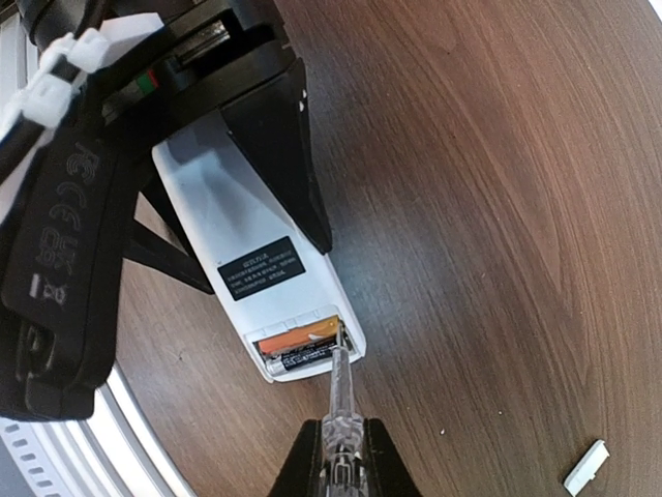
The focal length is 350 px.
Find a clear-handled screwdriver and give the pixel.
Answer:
[339,400]

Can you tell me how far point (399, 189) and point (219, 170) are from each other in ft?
0.332

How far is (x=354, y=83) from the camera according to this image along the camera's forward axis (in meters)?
0.192

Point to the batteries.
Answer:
[299,352]

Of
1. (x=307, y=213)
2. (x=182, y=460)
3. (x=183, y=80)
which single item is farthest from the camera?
(x=182, y=460)

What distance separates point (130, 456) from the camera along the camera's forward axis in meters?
0.159

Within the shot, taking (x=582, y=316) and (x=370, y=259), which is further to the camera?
(x=582, y=316)

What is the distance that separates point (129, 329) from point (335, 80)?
0.600 feet

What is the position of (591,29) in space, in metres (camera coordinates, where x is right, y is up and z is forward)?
(0.250, 0.212, 0.234)

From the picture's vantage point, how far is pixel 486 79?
206 mm

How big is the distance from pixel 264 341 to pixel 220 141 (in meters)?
0.090

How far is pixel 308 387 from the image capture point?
17.8 centimetres

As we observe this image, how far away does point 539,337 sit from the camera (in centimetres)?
20.1

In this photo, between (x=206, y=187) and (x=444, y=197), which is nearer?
(x=206, y=187)

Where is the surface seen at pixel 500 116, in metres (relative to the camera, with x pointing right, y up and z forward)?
(0.109, 0.086, 0.206)

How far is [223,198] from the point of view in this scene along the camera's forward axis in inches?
5.33

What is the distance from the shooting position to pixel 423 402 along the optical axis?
0.613 ft

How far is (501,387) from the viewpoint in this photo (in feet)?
0.639

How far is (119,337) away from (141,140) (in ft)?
0.421
